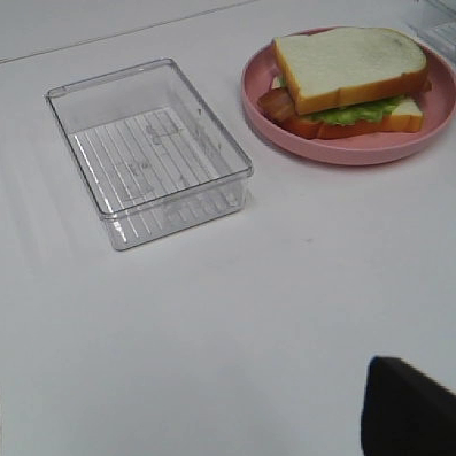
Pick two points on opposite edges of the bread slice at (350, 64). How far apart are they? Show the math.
Actual span ≈ 13.3 cm
Endpoints: (285, 77), (422, 51)
Apparent span = √((422 − 285)² + (77 − 51)²) = 139 px
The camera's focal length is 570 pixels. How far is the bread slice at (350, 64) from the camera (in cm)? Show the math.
Depth = focal length × actual span / apparent span = 570 × 13.3 / 139 = 54.5 cm
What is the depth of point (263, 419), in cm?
37.1
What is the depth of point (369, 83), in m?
0.514
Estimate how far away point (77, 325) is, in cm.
42.7
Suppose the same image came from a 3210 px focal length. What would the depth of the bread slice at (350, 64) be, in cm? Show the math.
Depth = focal length × actual span / apparent span = 3210 × 13.3 / 139 = 307.1 cm
